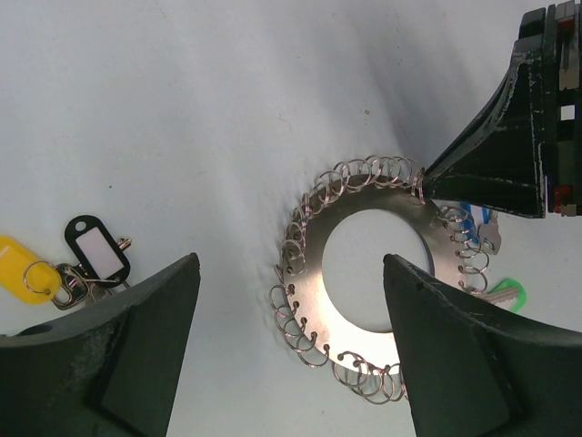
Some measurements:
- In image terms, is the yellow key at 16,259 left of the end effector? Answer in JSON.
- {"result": true}
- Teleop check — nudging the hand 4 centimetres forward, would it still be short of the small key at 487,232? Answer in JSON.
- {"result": true}
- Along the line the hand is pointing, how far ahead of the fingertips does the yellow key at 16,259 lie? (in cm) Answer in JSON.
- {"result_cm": 2.7}
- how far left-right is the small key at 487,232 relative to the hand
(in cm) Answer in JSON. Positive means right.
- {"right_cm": 15.8}
